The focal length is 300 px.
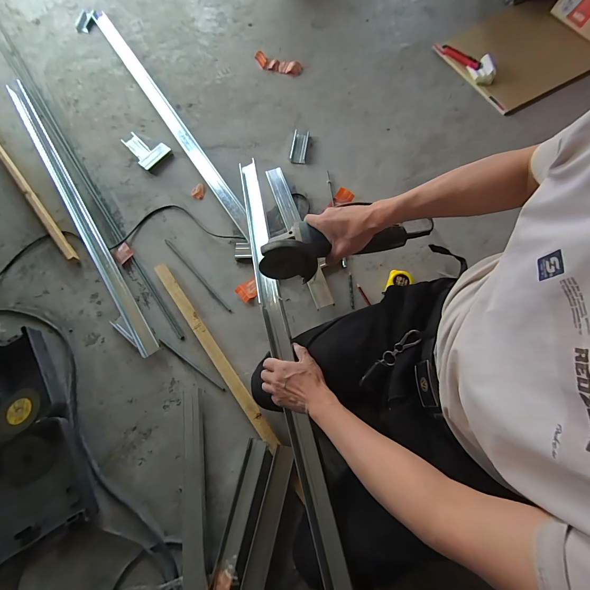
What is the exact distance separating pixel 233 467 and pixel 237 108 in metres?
1.11

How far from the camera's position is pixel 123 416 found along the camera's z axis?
0.77 m

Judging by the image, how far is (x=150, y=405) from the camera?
0.77 m

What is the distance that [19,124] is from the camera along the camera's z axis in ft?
3.55

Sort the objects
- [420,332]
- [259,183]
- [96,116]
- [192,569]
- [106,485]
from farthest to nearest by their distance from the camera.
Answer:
[96,116]
[259,183]
[106,485]
[192,569]
[420,332]

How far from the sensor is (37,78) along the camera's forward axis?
112.1cm

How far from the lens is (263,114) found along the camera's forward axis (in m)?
1.05

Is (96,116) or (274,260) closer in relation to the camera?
(274,260)

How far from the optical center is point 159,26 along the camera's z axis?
3.875ft

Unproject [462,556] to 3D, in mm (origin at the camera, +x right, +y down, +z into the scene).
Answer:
(163, 255, 295)

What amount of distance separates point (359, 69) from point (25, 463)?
1533 millimetres

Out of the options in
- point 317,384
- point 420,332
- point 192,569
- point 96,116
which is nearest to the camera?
point 420,332

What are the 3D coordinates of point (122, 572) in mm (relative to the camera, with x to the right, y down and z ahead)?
(-366, 590, 644)

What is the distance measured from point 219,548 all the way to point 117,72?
60.45 inches

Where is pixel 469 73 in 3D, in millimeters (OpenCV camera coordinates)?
(595, -755, 1032)

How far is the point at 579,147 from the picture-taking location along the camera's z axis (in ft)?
0.86

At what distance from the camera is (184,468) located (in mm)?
713

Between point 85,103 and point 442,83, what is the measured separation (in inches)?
49.68

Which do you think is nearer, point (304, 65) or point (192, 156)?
point (192, 156)

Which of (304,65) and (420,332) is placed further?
(304,65)

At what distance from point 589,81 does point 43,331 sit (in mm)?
1838

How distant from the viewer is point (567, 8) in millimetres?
1050

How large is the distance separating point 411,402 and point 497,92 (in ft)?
3.63
